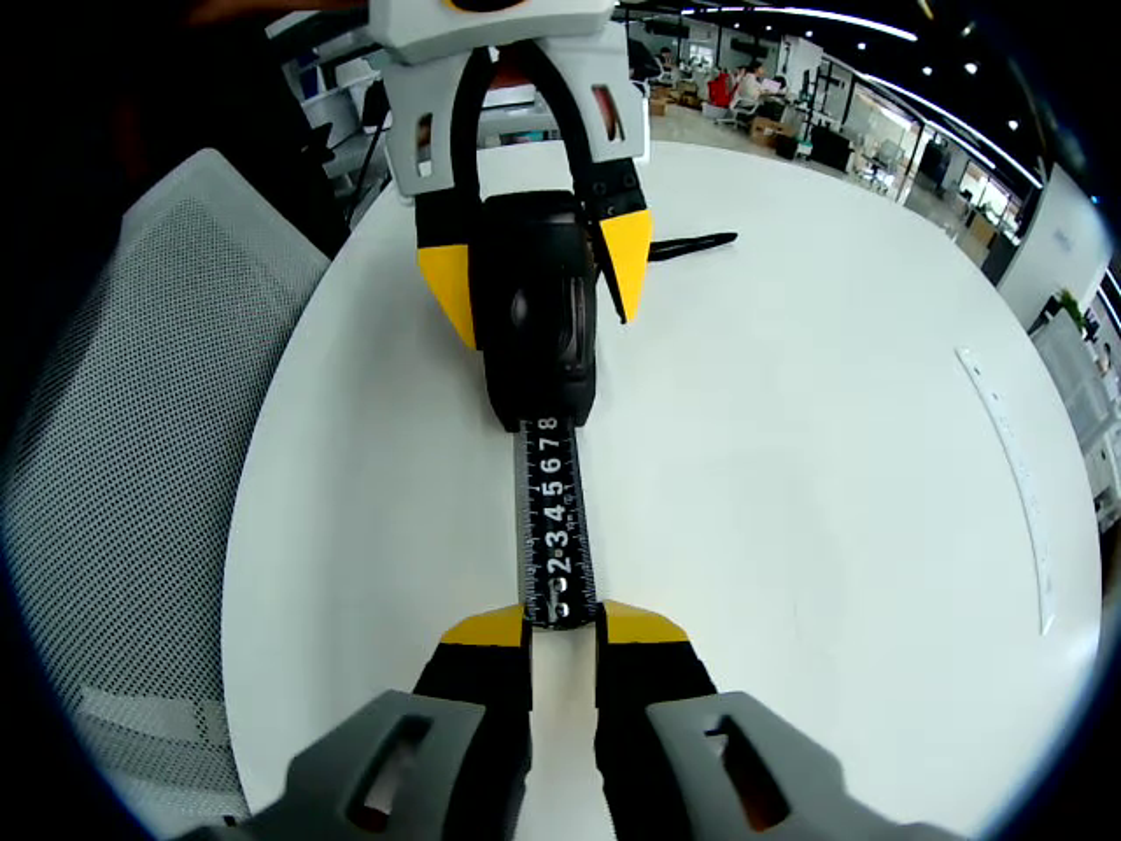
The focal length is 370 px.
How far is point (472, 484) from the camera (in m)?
0.15
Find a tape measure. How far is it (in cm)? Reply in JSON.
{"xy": [557, 579], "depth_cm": 11.9}
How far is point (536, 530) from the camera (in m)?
0.13
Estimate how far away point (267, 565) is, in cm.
12.8
